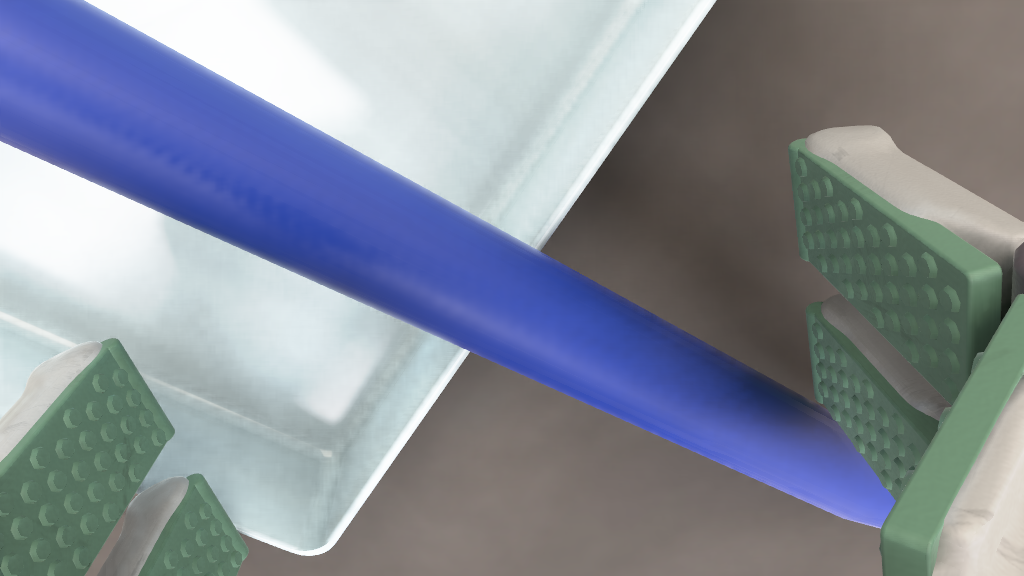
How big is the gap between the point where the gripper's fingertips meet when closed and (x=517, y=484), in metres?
0.060

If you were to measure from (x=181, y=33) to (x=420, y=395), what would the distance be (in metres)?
0.074

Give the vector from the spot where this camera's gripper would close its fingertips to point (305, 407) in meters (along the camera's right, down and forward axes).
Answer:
(-0.040, 0.012, 0.034)

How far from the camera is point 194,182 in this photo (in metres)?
0.087

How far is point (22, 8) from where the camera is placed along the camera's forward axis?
0.077m

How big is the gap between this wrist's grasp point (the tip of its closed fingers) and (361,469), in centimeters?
3.6

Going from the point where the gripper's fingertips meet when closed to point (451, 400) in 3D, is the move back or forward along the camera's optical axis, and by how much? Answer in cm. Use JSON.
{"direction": "forward", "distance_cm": 3.7}

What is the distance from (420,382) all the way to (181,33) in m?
0.073

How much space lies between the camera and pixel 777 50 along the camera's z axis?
0.139m

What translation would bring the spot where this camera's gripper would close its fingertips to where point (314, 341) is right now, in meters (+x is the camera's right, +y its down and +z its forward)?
(-0.036, -0.003, 0.026)

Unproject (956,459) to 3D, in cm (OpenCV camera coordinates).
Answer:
(3.4, 1.3, 6.0)

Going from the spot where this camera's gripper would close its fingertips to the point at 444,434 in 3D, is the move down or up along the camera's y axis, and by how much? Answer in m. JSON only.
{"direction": "down", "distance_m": 0.020}

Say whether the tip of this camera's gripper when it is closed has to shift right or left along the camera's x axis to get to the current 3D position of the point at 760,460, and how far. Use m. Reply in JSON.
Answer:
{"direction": "right", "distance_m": 0.048}

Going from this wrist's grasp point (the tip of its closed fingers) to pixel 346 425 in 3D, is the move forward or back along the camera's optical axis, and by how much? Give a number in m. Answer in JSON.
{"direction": "forward", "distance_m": 0.036}

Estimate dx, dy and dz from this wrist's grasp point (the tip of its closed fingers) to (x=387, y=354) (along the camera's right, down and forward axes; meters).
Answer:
(-0.021, 0.000, 0.028)

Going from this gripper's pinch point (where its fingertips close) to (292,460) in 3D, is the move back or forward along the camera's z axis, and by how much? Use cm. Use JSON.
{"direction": "forward", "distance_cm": 3.3}

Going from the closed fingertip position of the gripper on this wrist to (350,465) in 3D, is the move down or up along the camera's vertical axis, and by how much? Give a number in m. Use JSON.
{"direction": "down", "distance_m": 0.023}

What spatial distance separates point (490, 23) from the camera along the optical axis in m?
0.132

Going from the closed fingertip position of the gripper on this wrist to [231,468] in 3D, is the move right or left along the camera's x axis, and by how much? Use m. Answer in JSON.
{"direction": "left", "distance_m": 0.051}

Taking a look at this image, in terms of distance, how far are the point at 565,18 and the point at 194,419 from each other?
0.359ft
